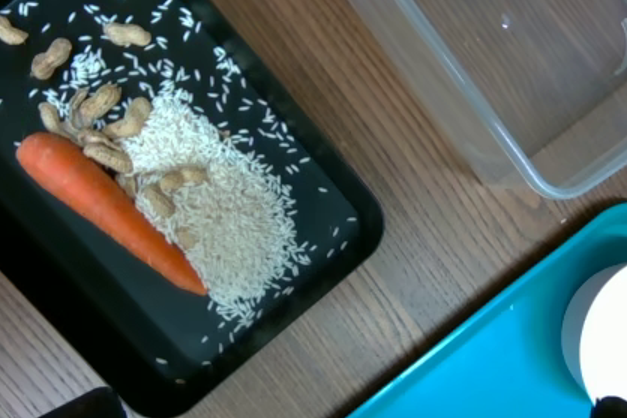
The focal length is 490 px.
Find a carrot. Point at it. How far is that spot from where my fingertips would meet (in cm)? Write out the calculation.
Where the fingertips would meet: at (354, 415), depth ≈ 9.5 cm
Carrot: at (65, 173), depth ≈ 27.9 cm
Forward = object depth − fingertip depth = 27.9 − 9.5 = 18.4 cm
Right of the fingertips ≈ -16.9 cm
Down from the fingertips ≈ -7.5 cm
Straight-line distance = √(forward² + right² + down²) = √(18.4² + (-16.9)² + (-7.5)²) = 26.1 cm
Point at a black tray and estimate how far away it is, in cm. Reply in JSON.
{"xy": [122, 315], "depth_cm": 31.0}
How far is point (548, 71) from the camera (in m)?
0.333
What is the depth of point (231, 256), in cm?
30.7
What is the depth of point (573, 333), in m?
0.314
